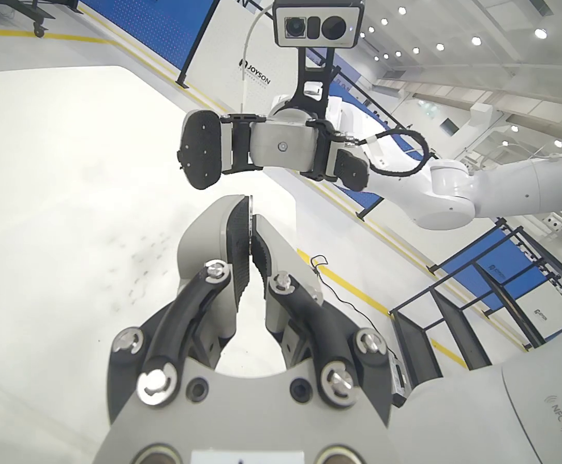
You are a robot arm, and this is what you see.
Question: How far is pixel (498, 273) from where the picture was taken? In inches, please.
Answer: approximately 162.8 inches

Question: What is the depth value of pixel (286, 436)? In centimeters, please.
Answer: approximately 5.7 centimeters

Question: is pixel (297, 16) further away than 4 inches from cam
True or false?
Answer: true

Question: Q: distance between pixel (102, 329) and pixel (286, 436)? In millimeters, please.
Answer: approximately 223 millimeters

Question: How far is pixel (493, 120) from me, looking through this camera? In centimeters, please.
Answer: approximately 504.4 centimeters

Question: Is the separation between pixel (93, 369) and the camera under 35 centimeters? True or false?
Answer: true

